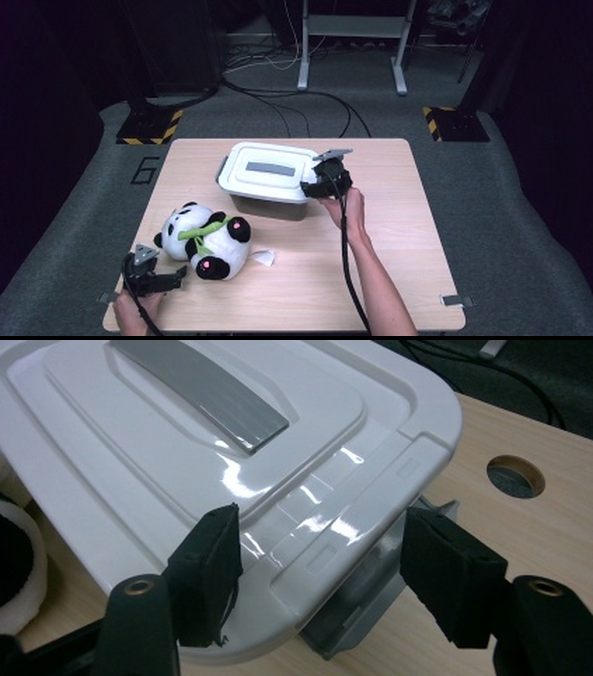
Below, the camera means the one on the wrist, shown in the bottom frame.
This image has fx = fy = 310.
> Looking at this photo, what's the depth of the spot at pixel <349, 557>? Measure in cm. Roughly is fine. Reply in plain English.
The distance from the camera to the spot at pixel <349, 557> is 11 centimetres.
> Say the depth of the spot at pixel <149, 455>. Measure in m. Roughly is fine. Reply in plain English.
The distance from the camera to the spot at pixel <149, 455> is 0.17 metres.
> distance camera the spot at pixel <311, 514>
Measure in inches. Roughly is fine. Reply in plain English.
The camera is separated from the spot at pixel <311, 514> by 5 inches.
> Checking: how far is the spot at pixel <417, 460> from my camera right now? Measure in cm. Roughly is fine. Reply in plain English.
From the viewpoint of this photo, the spot at pixel <417, 460> is 15 centimetres away.
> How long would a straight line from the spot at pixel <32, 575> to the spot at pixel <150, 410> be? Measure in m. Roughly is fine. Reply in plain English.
The distance of the spot at pixel <32, 575> from the spot at pixel <150, 410> is about 0.14 metres.
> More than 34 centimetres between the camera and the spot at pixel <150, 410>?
Nope.
